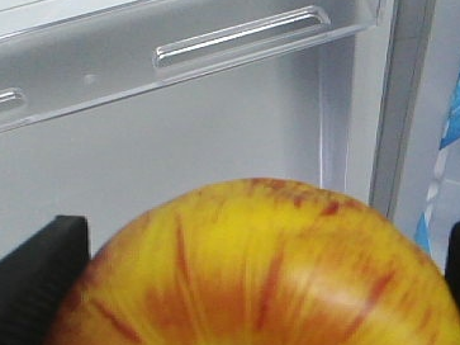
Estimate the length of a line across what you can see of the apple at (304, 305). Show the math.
True size ≈ 6.0 cm
Edges: (61, 305), (455, 305)
Size in pixels = 455 - 61 = 394 px
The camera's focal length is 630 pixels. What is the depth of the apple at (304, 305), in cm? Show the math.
Distance from the camera = focal length × true size / size in pixels = 630 × 6.0 / 394 = 9.6 cm
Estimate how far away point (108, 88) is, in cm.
25.9
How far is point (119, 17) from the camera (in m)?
0.279
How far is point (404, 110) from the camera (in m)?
0.563
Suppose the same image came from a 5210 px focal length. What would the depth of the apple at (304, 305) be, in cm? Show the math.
Distance from the camera = focal length × true size / size in pixels = 5210 × 6.0 / 394 = 79.3 cm
